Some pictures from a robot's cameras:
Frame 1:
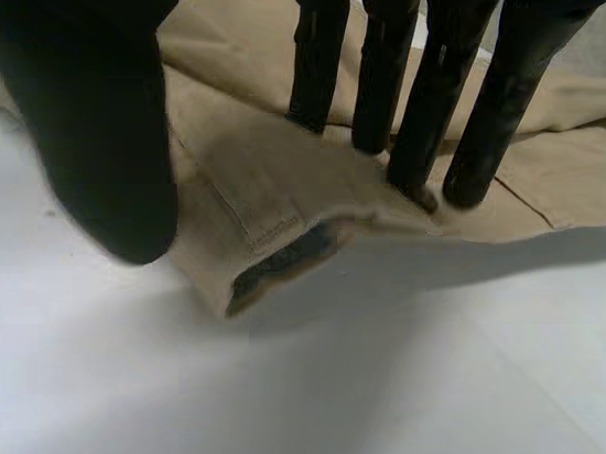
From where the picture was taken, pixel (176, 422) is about 0.237m away.
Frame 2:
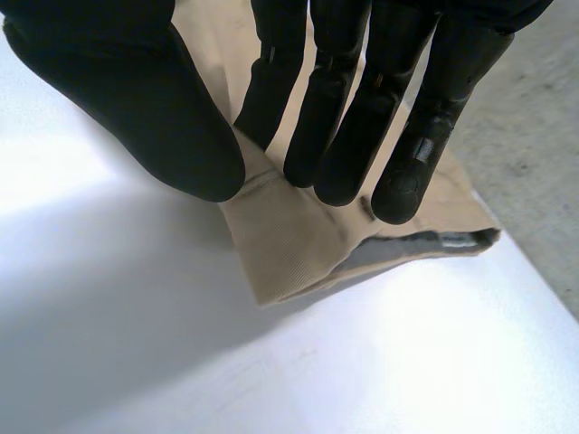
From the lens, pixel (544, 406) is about 0.390m away.
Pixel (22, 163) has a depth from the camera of 0.255m.
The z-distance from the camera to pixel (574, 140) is 0.505m.
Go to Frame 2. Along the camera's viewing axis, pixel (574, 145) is 0.504m out.
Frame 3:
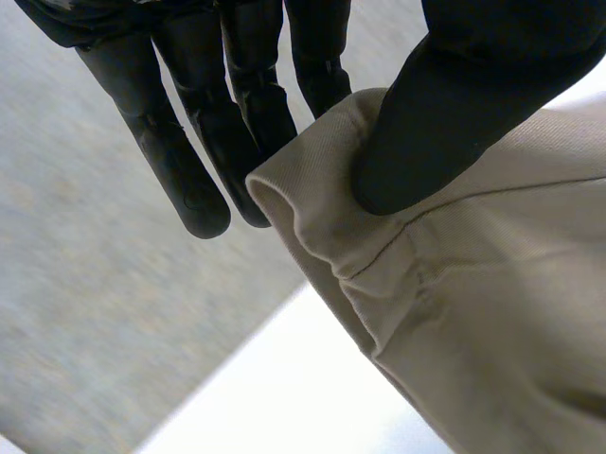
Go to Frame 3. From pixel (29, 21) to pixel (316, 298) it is 0.638m.
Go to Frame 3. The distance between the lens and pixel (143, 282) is 0.642m.
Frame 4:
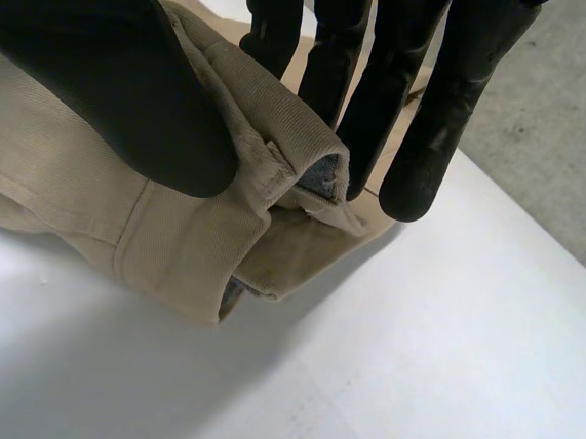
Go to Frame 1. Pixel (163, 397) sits 0.244m from the camera.
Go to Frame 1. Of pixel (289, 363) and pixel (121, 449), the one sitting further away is pixel (289, 363).
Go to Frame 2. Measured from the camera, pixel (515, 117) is 0.546m away.
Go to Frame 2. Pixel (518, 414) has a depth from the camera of 0.364m.
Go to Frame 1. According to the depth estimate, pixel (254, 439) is 0.237m from the camera.
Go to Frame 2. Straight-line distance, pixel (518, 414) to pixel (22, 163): 0.506m.
